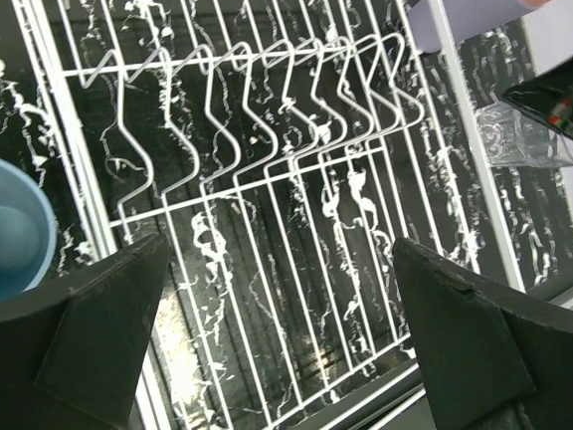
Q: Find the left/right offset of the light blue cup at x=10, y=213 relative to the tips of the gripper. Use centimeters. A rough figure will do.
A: 19 centimeters left
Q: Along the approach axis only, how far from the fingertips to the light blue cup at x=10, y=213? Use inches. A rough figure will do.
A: 3 inches
